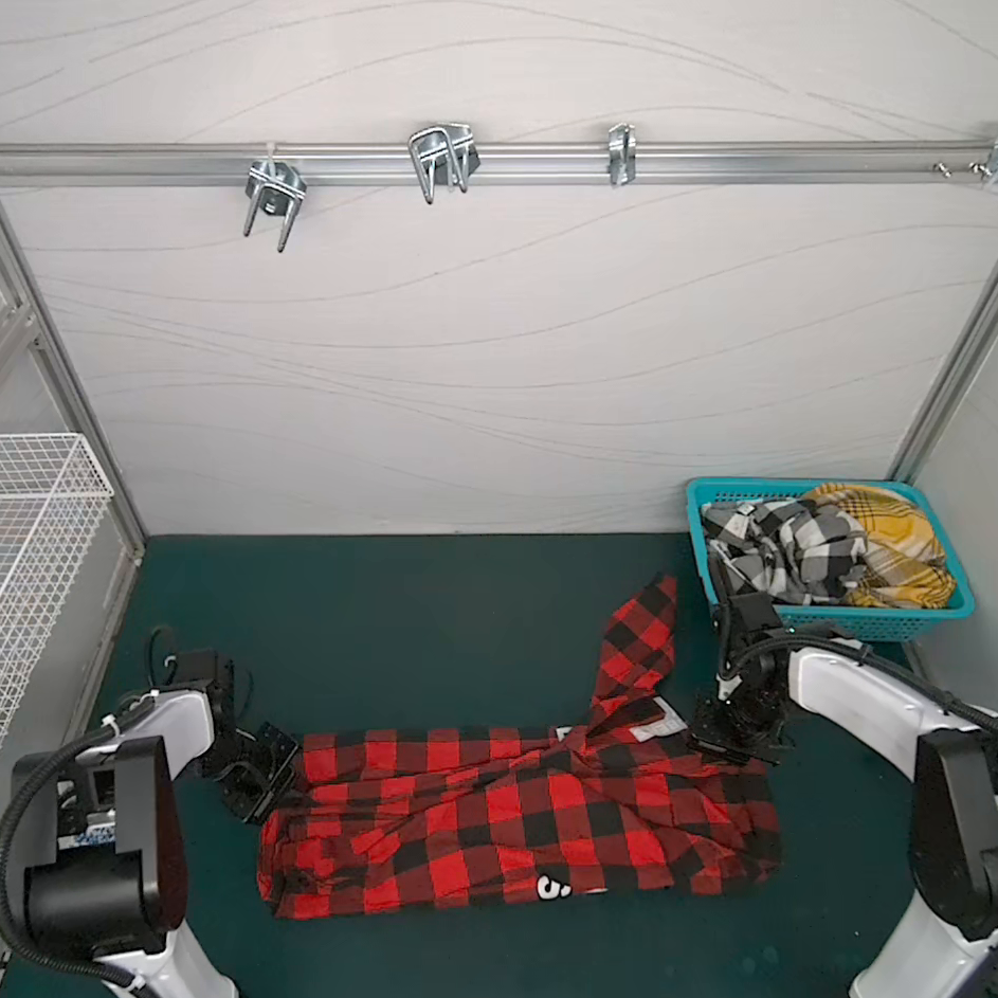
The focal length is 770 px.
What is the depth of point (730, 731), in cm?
82.7
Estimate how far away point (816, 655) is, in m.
0.670
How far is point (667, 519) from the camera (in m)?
1.276
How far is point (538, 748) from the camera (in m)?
0.943
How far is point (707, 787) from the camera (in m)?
0.946
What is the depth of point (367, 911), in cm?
85.8
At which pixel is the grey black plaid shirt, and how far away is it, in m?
(812, 544), 1.078 m
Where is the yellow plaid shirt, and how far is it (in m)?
(904, 567), 1.067 m
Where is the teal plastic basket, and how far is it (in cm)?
(875, 622), 105.7 cm
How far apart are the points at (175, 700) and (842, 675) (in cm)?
56.1
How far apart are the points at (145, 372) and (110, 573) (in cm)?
34.8
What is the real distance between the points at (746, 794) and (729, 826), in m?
0.053
